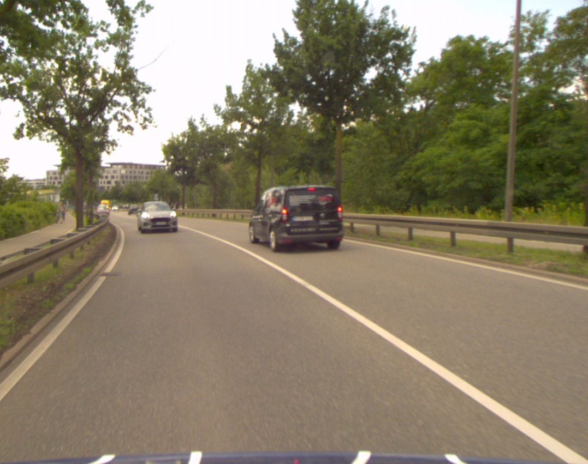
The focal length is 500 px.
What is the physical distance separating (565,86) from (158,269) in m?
27.1

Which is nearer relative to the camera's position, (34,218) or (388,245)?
(388,245)

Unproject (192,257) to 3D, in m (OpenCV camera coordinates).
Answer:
(-2.91, 0.71, 13.52)

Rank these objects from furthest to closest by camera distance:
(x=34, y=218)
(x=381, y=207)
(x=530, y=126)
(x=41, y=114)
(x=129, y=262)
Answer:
(x=381, y=207)
(x=530, y=126)
(x=34, y=218)
(x=41, y=114)
(x=129, y=262)

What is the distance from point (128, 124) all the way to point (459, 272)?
51.0 ft

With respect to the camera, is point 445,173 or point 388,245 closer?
point 388,245

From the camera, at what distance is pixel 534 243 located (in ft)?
33.3

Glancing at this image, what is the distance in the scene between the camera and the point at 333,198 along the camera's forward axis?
11566mm

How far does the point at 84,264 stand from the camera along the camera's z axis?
37.0 feet

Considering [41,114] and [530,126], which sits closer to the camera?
[41,114]

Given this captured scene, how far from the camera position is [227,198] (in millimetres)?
60478

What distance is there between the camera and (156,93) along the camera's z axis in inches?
844

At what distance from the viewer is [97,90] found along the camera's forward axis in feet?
63.2

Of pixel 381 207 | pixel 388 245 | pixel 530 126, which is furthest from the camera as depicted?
pixel 381 207

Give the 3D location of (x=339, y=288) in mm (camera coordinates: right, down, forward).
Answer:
(695, 978, 9172)

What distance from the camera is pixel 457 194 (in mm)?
27628

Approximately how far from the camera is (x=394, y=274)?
1049cm

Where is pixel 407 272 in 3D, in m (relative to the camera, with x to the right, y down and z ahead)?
(2.15, 0.81, 10.89)

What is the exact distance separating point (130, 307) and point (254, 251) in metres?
7.78

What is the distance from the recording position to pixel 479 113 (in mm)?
30034

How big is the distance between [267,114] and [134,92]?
12.7m

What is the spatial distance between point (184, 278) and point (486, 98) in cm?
2649

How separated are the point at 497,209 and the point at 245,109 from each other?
49.7ft
